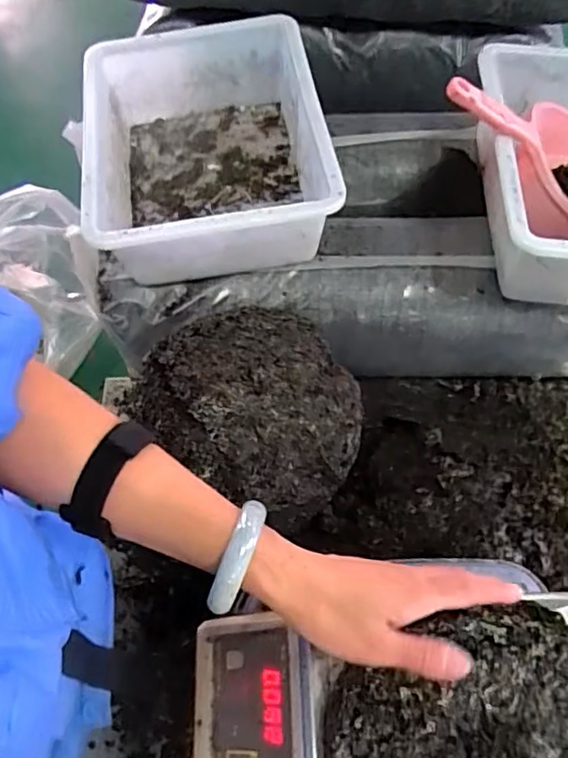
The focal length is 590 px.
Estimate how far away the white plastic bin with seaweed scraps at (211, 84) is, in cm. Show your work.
Edges: (212, 26), (212, 278)
Real span: about 31.6 cm
Span in the image = 278 - 26 = 252 px
Distance = focal length * real span / span in the image = 590 * 31.6 / 252 = 74.0 cm
